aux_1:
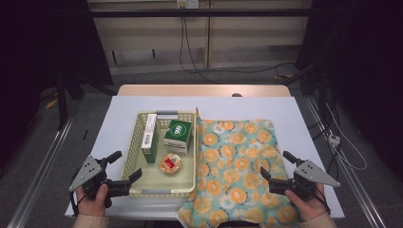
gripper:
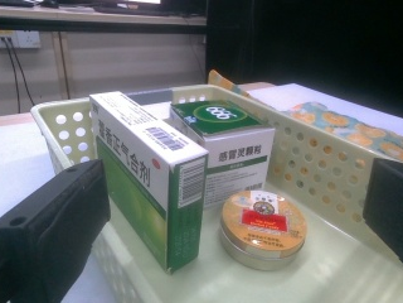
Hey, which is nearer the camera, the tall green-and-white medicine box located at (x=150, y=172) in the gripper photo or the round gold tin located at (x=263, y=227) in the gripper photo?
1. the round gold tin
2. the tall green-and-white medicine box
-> 2
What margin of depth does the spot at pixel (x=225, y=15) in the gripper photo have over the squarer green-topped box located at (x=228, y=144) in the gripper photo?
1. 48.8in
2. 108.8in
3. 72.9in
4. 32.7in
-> 1
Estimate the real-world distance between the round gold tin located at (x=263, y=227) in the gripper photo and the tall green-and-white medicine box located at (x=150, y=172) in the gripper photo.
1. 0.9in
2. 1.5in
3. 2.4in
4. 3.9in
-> 4
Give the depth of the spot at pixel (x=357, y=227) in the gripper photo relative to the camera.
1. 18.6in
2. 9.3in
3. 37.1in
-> 2
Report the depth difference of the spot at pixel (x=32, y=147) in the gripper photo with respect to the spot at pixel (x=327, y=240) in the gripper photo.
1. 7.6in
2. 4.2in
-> 2
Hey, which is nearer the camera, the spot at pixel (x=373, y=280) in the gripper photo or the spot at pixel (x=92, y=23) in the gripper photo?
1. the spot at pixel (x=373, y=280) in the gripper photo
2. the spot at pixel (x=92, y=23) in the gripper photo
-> 1
